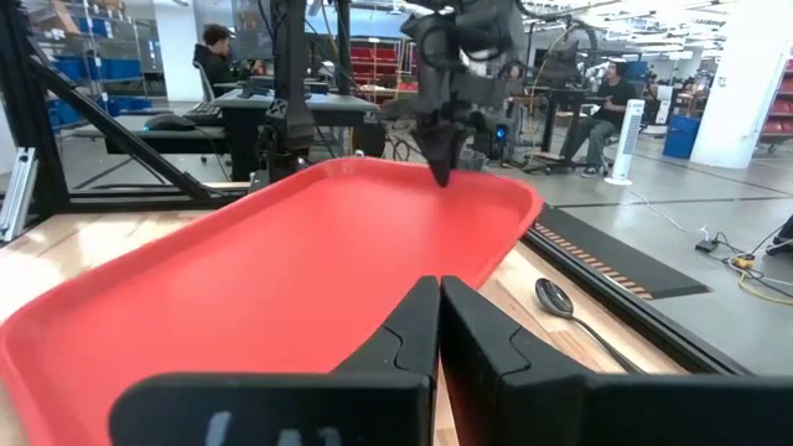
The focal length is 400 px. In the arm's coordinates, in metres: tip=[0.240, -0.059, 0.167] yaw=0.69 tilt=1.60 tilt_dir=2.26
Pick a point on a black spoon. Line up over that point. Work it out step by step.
Black spoon: pixel (564, 304)
Where the gripper would land: below the image
Offset right in the image ≈ 0.175 m
Offset up in the image ≈ 0.292 m
Image right, in the arm's axes = (cos(yaw), sin(yaw)) = (cos(0.69), sin(0.69)) = (0.771, 0.637)
Image up, in the arm's axes = (-sin(yaw), cos(yaw)) = (-0.637, 0.771)
Move = offset right × image right + offset up × image up = 0.175 × (0.771, 0.637) + 0.292 × (-0.637, 0.771) = (-0.051, 0.337) m
New position = tip + move = (0.240, -0.059) + (-0.051, 0.337) = (0.189, 0.278) m
Distance to move = √((-0.051)² + 0.337²) = 0.341 m
Already lined up (within 0.02 m)? 0.341 ≥ 0.02, so no
